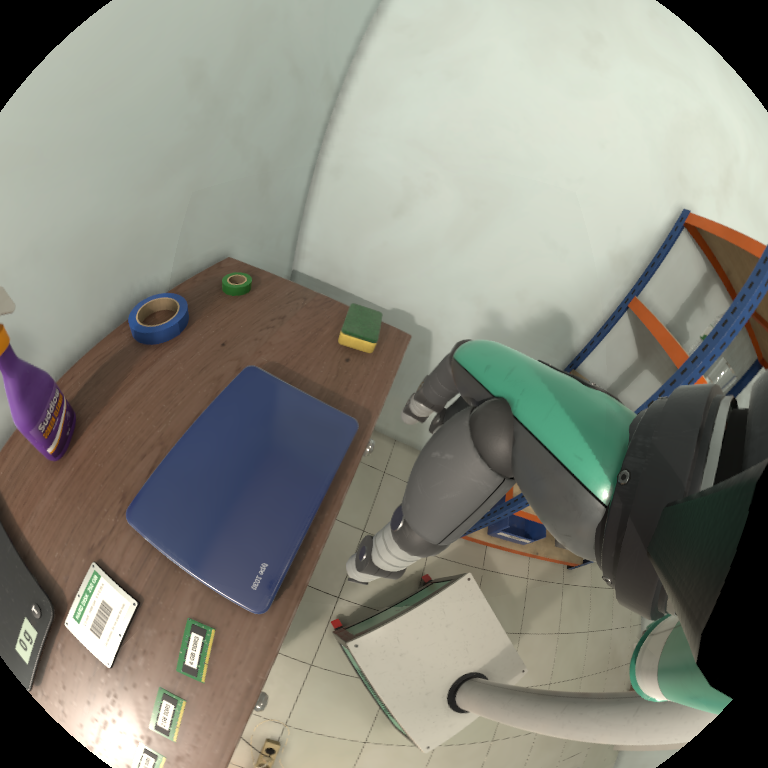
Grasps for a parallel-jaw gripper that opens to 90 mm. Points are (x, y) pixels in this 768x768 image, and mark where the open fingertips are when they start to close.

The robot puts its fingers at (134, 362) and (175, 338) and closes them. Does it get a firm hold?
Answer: No

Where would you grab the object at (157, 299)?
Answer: [[167, 317], [195, 305]]

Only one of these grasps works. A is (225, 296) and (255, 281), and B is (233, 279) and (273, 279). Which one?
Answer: A

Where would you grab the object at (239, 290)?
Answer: [[217, 287], [255, 285]]

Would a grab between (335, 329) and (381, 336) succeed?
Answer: Yes

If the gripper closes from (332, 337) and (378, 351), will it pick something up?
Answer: Yes

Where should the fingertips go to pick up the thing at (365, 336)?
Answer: [[338, 323], [381, 337]]

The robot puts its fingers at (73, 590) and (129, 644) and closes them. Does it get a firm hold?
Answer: Yes

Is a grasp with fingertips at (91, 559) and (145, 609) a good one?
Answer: No

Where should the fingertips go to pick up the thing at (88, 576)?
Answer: [[72, 595], [132, 637]]

